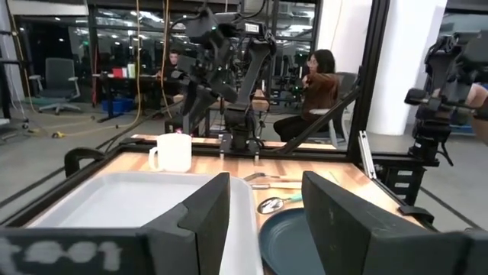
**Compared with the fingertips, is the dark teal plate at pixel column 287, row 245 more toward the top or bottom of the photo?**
bottom

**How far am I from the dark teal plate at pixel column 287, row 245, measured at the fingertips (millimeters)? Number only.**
324

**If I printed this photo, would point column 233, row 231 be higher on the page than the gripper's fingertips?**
no

